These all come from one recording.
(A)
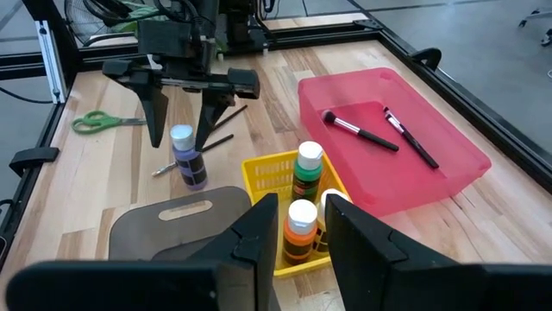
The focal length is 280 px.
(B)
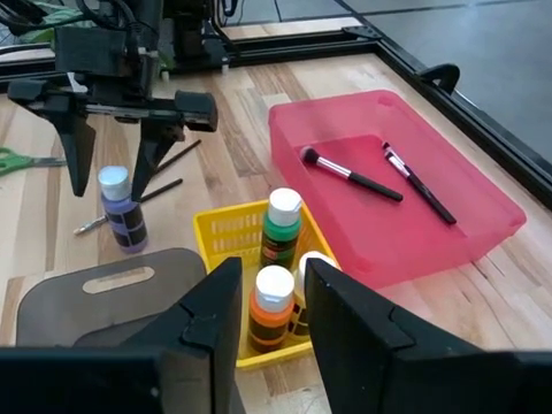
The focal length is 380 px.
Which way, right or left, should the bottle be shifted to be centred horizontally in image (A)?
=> right
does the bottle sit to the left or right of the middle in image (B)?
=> left
